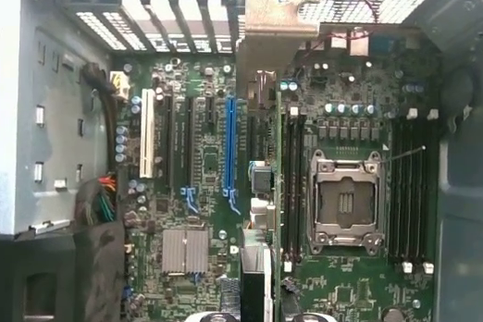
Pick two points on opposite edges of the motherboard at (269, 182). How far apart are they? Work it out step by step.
Actual span: about 30.3 cm
Endpoints: (128, 181), (434, 185)
Span in pixels = sqrt((434 - 128)^2 + (185 - 181)^2) = 306 px
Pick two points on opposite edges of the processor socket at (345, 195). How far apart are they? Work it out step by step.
Actual span: about 8.3 cm
Endpoints: (344, 245), (347, 161)
Span in pixels = sqrt((347 - 344)^2 + (245 - 161)^2) = 84 px
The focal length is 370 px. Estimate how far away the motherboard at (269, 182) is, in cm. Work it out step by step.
Distance from the camera = focal length * actual span / span in pixels = 370 * 30.3 / 306 = 36.6 cm
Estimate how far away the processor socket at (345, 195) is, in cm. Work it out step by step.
Distance from the camera = focal length * actual span / span in pixels = 370 * 8.3 / 84 = 36.6 cm
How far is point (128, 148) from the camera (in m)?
0.362
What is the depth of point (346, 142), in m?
0.360
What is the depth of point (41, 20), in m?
0.244
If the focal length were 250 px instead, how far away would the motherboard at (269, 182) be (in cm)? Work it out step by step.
Distance from the camera = focal length * actual span / span in pixels = 250 * 30.3 / 306 = 24.8 cm
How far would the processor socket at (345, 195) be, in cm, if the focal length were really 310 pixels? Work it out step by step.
Distance from the camera = focal length * actual span / span in pixels = 310 * 8.3 / 84 = 30.6 cm
